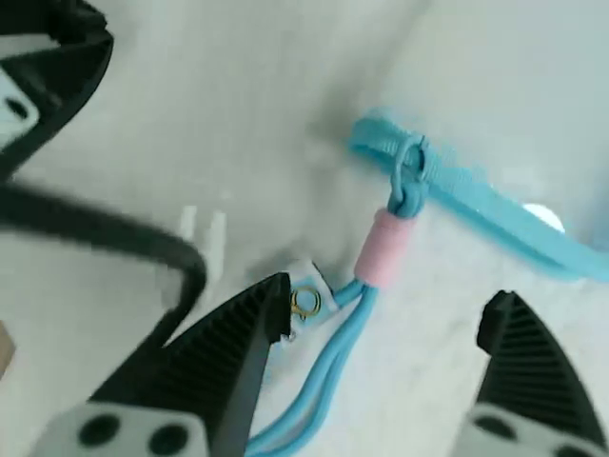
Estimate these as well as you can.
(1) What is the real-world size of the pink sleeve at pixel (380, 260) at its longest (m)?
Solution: Somewhere around 0.029 m.
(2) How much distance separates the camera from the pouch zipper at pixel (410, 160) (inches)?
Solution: Around 6.5 in.
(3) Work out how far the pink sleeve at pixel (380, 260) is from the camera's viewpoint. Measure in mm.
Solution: 168 mm from the camera.
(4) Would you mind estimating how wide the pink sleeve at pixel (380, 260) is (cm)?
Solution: About 1.5 cm.
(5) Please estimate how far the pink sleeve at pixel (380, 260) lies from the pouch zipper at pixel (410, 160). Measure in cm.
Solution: My estimate is 4.0 cm.
